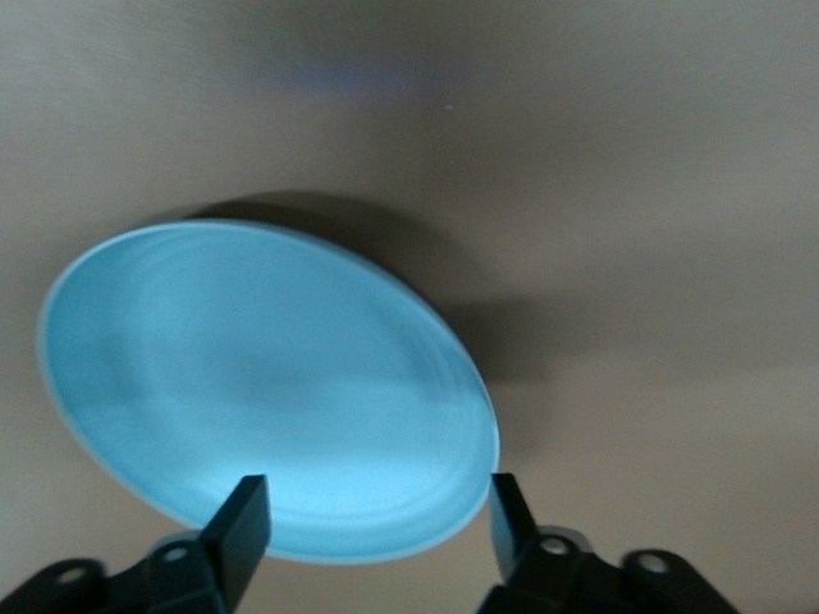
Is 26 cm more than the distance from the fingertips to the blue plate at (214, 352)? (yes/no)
Yes
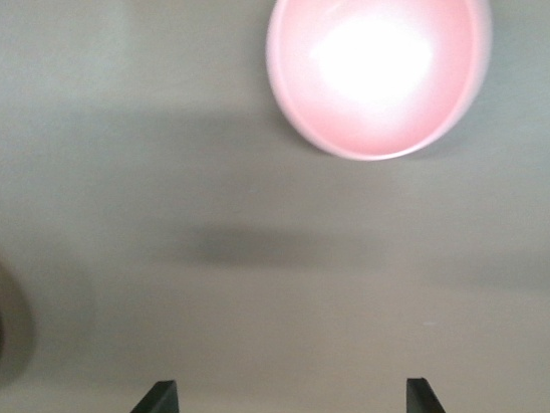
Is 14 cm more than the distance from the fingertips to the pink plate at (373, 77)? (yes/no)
No
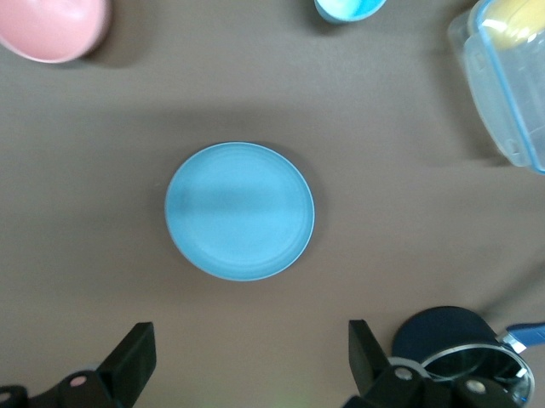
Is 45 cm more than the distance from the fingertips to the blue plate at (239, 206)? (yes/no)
Yes
